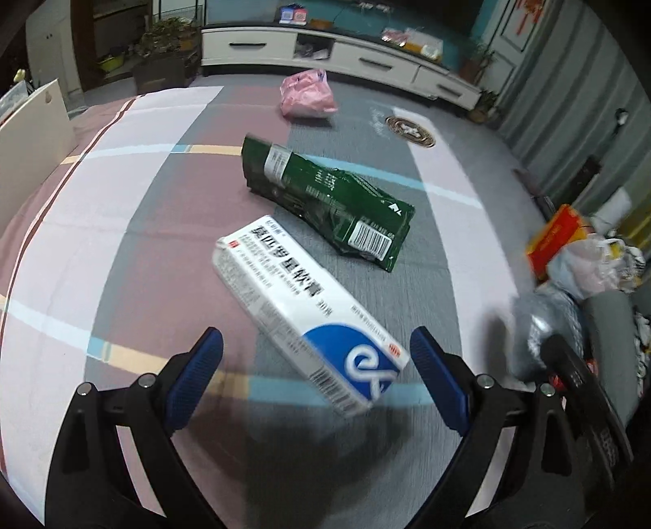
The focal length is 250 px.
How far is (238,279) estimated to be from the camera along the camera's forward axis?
14.6 centimetres

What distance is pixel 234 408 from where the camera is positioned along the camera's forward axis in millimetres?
122

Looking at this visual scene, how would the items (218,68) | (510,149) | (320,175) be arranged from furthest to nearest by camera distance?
(510,149)
(218,68)
(320,175)

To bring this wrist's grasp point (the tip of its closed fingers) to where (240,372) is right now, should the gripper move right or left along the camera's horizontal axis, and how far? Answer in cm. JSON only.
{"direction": "left", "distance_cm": 4.5}

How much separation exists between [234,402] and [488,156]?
1.952 metres

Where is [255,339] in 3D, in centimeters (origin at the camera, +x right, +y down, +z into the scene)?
(-3.7, 4.8, 14.6)

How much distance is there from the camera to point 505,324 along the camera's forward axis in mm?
184

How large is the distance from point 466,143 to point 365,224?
173.4cm

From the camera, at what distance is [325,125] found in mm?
278

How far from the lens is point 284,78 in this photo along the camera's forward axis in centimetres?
131.3

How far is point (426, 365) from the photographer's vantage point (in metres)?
0.092

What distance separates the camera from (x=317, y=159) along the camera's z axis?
0.239 m

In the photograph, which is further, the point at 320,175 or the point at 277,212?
the point at 277,212

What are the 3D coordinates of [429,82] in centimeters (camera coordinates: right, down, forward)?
(82.0, -129.3, 132.4)

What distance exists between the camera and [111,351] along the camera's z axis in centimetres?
11.8

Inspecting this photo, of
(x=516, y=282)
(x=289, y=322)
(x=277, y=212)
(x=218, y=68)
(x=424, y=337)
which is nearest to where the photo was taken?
(x=424, y=337)

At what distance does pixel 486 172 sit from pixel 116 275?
1693mm

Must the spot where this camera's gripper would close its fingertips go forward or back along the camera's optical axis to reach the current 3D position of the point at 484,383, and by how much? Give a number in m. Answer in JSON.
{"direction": "back", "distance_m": 0.066}

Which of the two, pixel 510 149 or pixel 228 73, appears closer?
pixel 228 73

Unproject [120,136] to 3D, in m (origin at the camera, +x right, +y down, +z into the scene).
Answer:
(-0.254, -0.163, 0.220)

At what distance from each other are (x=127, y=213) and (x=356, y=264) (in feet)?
0.658

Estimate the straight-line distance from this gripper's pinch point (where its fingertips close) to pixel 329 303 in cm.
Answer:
1.8

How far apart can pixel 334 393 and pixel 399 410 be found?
0.165 feet

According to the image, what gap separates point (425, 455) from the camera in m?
0.120

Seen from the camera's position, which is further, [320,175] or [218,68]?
[218,68]

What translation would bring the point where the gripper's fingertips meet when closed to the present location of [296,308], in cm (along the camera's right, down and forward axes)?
(-1.0, -0.9, 0.5)
